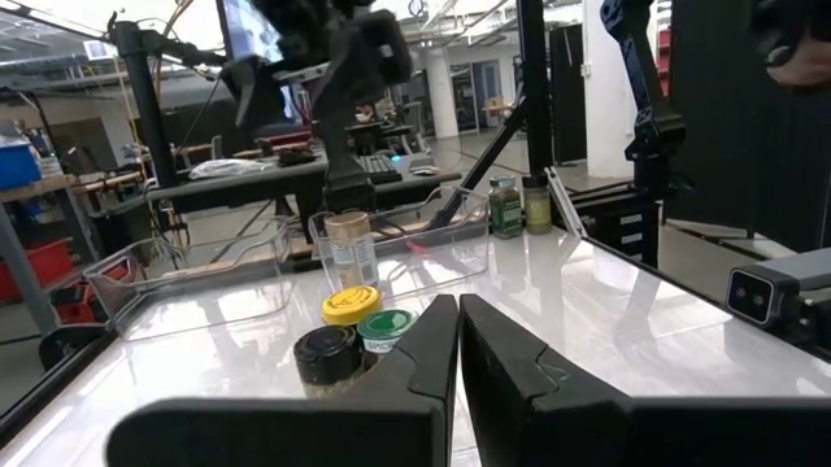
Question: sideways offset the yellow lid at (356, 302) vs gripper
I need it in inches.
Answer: Close to 2.4 in left.

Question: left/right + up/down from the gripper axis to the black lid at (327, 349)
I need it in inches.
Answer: Go 2.8 in left and 4.4 in down.

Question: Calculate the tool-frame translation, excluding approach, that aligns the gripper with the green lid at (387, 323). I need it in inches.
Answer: Move 1.3 in left and 4.1 in down.

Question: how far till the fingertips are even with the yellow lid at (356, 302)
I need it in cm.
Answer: 20.3 cm forward.

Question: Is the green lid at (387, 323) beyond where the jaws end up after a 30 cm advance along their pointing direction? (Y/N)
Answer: N.

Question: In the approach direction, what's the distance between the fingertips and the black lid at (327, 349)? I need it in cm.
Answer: Something like 14.3 cm.

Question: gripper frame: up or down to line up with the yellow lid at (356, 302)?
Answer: Move the gripper down.

